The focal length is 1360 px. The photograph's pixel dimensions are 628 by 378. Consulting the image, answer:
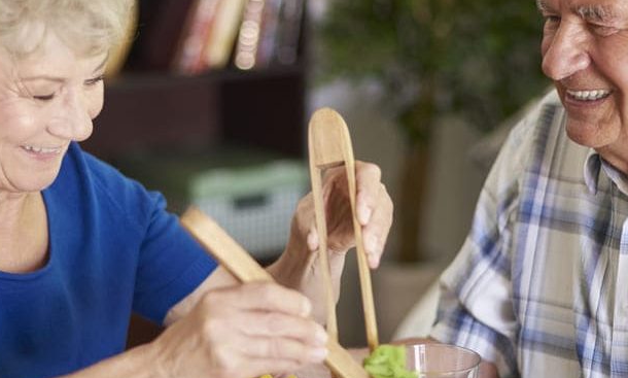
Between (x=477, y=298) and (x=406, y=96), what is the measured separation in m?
2.48

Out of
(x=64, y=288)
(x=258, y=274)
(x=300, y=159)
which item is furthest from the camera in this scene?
(x=300, y=159)

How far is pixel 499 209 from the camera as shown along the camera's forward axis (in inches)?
81.2

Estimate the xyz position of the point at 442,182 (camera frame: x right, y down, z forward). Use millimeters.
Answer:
(440, -21, 4668)

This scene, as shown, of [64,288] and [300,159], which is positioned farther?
[300,159]

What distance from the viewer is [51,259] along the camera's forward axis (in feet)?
5.92

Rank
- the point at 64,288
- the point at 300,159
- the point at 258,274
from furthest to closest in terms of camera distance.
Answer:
the point at 300,159 > the point at 64,288 > the point at 258,274

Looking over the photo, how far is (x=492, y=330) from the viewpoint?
205 centimetres

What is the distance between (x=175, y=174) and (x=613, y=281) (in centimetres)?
214

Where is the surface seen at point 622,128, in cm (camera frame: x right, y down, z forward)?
(41, -8, 181)

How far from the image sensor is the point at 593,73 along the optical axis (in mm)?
1817

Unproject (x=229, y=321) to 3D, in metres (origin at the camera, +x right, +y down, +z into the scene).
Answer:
(-0.08, 0.13, 1.30)

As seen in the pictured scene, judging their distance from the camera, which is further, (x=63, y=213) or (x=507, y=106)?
(x=507, y=106)

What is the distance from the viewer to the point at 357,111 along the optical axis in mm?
4562

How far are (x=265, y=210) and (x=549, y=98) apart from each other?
6.23ft

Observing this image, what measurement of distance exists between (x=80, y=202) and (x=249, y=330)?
667mm

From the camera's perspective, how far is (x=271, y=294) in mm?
1307

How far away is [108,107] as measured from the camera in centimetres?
408

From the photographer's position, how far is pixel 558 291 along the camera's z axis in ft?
6.44

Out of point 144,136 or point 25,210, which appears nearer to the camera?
point 25,210

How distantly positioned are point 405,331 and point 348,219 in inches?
32.2

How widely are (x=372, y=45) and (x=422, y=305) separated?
1693mm

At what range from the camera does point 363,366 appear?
1.36m
